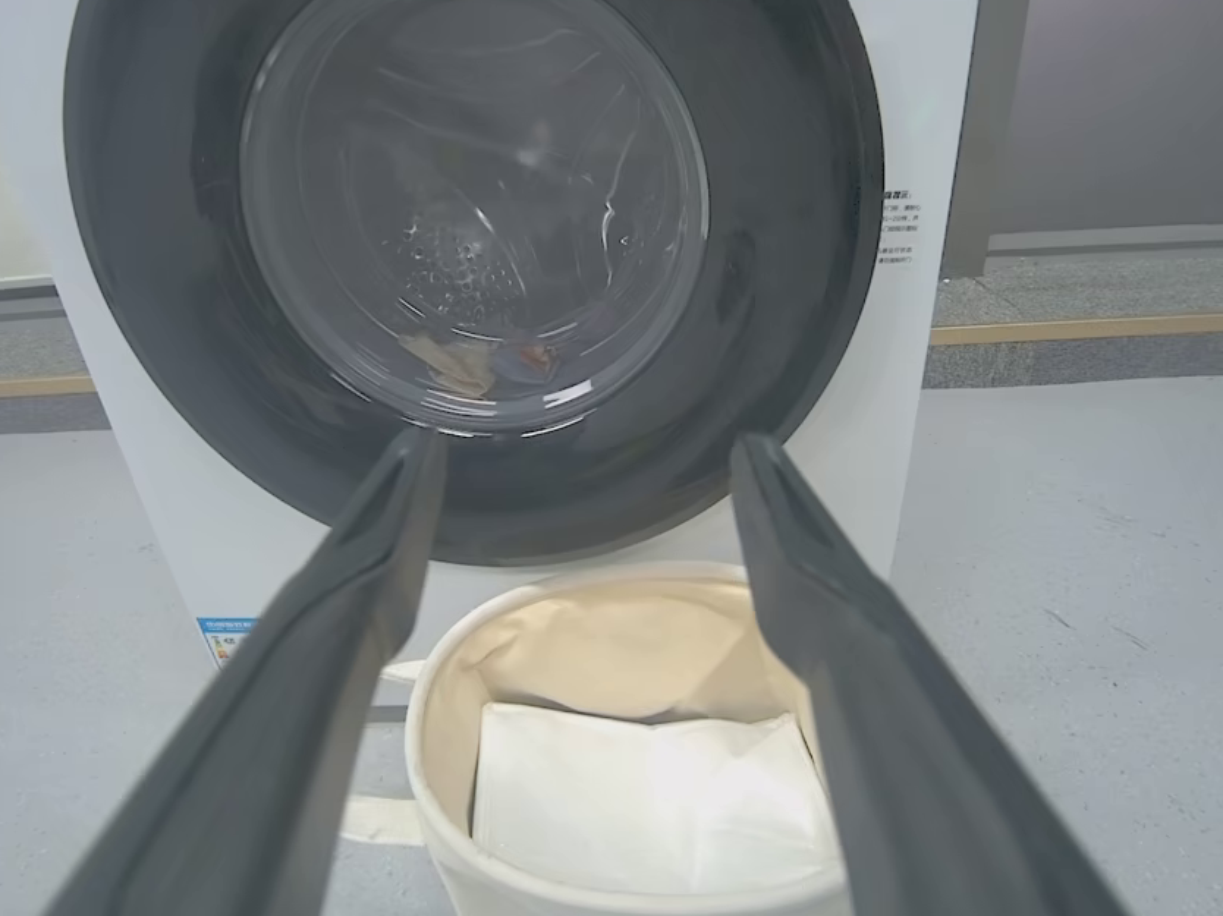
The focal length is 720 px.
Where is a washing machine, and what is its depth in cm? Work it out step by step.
Location: (480, 129)
Endpoints: (52, 261), (937, 261)
Span in the image = 937 − 52 = 885 px
Real span ≈ 59.2 cm
Depth = focal length × real span / span in the image = 720 × 59.2 / 885 = 48.2 cm
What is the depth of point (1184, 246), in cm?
139.7
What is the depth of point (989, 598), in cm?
80.1
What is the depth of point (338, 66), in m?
0.441
